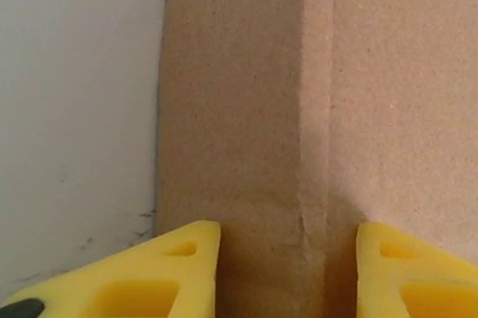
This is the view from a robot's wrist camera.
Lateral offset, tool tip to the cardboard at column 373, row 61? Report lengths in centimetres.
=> Right: 1.6 cm
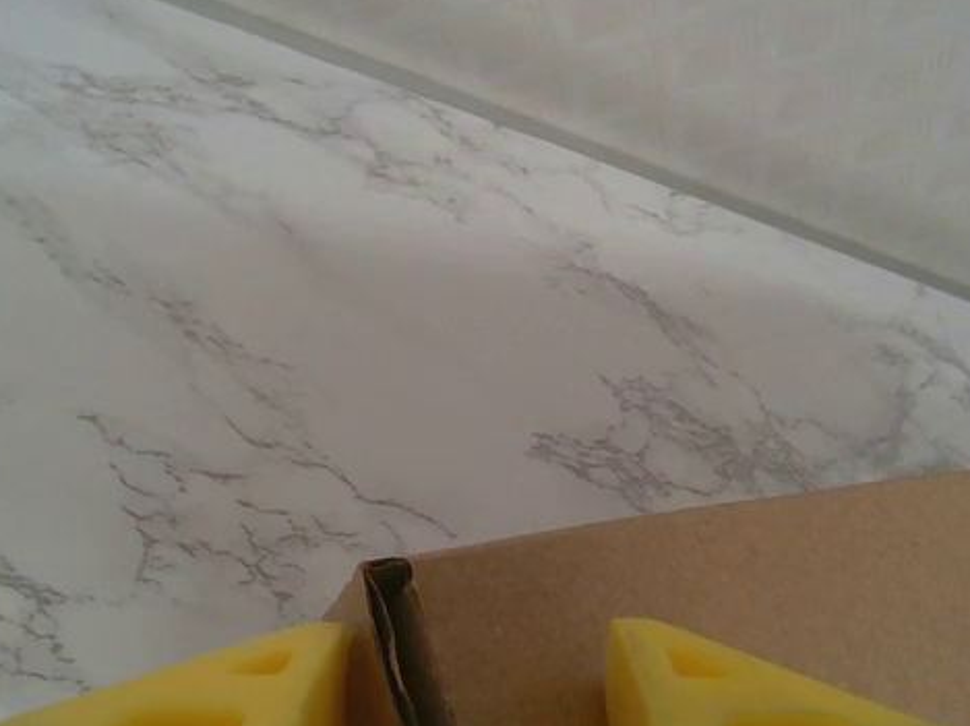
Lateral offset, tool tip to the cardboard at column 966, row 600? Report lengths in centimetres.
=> Right: 8.6 cm
